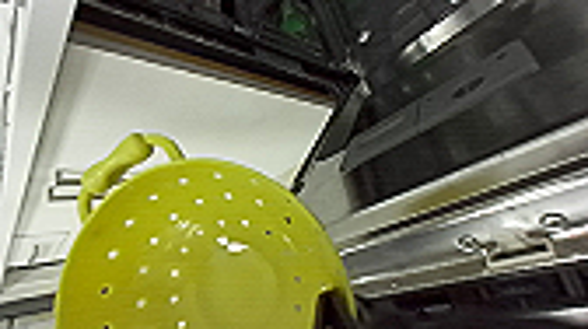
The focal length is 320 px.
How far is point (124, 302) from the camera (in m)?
0.167
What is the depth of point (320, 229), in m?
0.153
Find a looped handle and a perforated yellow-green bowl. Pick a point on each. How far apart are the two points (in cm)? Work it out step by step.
Looped handle: at (134, 152), depth ≈ 18.1 cm
Perforated yellow-green bowl: at (204, 253), depth ≈ 18.6 cm
Gap across the image ≈ 7.1 cm
Depth gap = 18.6 - 18.1 = 0.5 cm
Distance = √(gap across the image² + depth gap²) = √(7.1² + 0.5²) = 7.1 cm
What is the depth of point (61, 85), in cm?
45.4
